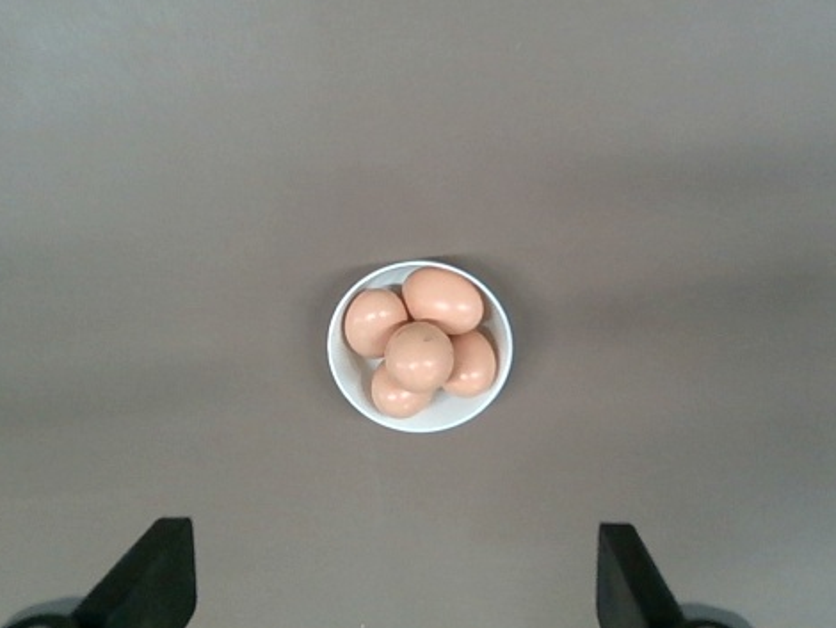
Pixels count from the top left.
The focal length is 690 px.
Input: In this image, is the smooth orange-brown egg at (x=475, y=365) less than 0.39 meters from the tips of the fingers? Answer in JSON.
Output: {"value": true}
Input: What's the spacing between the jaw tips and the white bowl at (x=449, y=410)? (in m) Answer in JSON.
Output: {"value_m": 0.302}
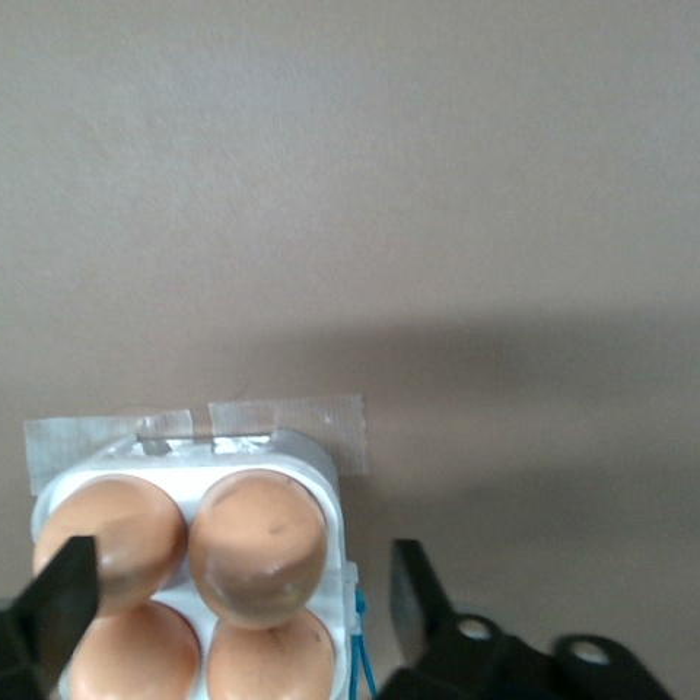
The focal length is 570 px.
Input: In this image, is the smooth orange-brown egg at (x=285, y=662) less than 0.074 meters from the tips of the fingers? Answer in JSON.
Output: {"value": true}
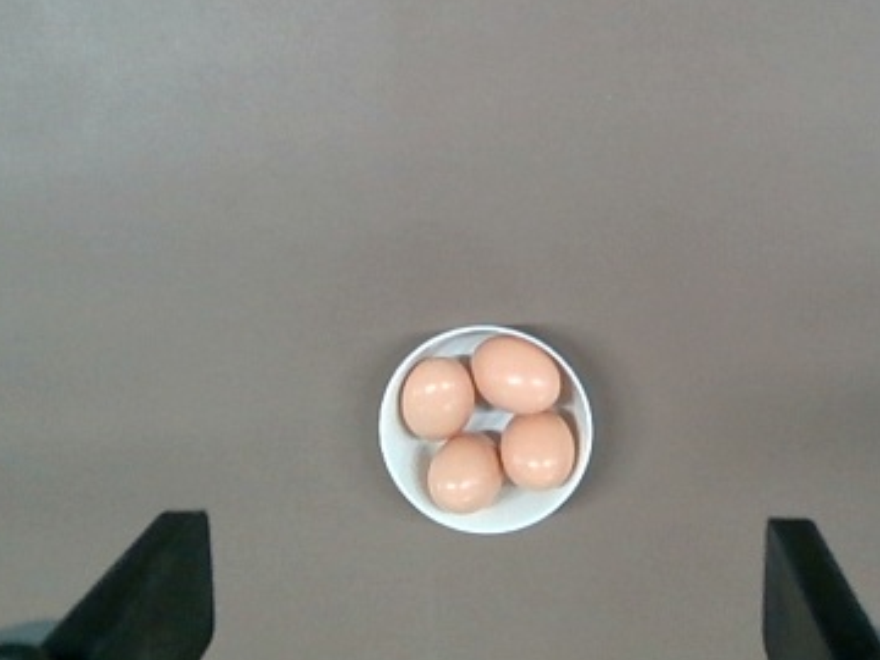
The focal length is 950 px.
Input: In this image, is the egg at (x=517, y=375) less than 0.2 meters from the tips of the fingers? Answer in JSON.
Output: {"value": false}
